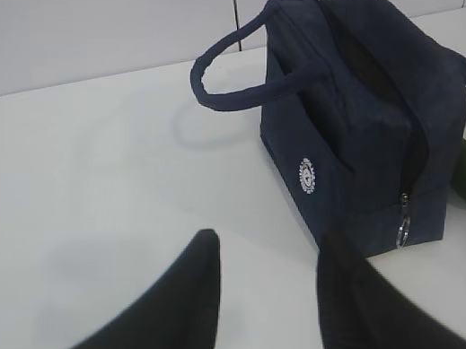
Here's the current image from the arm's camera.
Question: Which half of the photo, right or left, would you crop off to keep the part of the lunch bag at pixel (362, 98)?
Answer: left

Question: If the gripper must move away from the white emblem, should it shift left or right in this view?
Answer: left

Question: Moving the white emblem away from the photo's centre by pulling: which side is the puller on, left or right?
Answer: right

